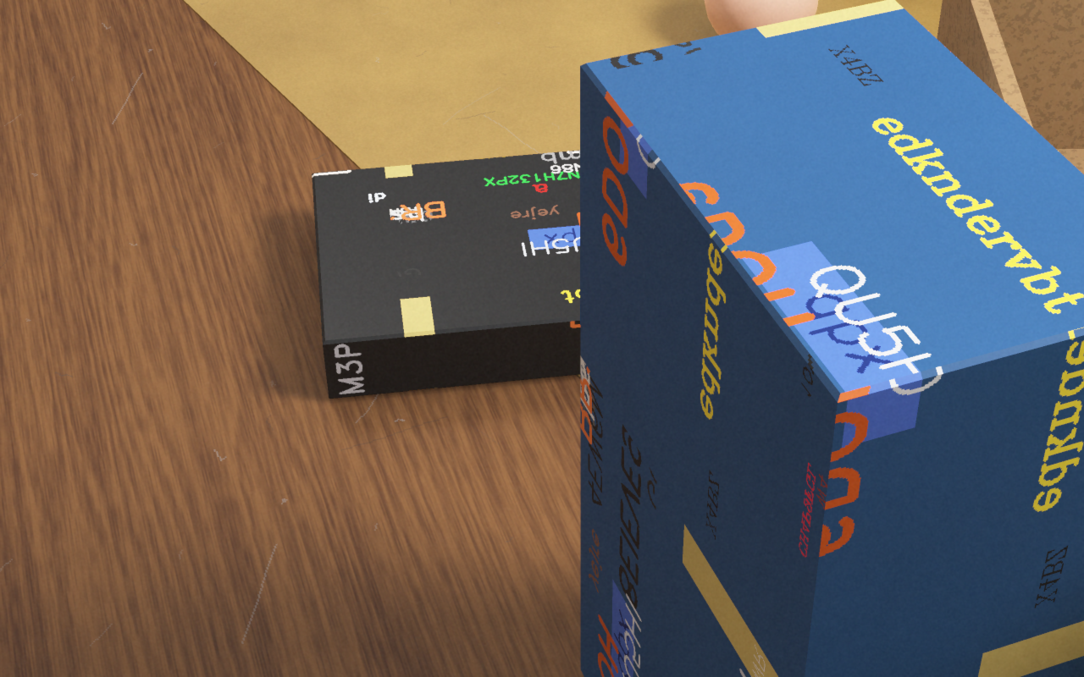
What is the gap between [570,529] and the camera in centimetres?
46.6

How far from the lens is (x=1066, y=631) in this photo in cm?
31.1

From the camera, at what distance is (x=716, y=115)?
309mm

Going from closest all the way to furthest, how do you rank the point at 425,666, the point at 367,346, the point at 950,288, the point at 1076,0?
the point at 950,288 < the point at 425,666 < the point at 367,346 < the point at 1076,0

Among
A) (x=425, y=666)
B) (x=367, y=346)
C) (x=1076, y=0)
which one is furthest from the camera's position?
(x=1076, y=0)

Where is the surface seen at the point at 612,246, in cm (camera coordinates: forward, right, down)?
(33.1, 1.3, -1.7)

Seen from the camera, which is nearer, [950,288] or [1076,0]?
[950,288]

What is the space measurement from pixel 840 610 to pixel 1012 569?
3.2 centimetres

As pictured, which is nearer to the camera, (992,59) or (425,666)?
(425,666)

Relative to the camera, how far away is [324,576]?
45.5 centimetres

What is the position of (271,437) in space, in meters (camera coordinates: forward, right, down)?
(0.494, -0.074, 0.027)

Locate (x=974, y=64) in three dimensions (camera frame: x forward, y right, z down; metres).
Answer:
(0.517, 0.123, -0.078)

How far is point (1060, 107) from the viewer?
58.0cm

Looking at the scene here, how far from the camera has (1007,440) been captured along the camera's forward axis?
0.272 meters

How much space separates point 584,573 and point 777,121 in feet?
0.442

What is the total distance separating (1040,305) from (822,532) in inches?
1.82

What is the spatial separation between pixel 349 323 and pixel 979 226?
24.6 cm

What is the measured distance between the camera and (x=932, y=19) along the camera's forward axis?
26.05 inches

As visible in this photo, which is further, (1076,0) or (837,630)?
(1076,0)

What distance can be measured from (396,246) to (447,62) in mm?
139

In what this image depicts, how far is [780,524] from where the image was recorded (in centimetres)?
28.5

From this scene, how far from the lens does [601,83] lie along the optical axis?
12.50 inches

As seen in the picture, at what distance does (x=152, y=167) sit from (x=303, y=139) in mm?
51
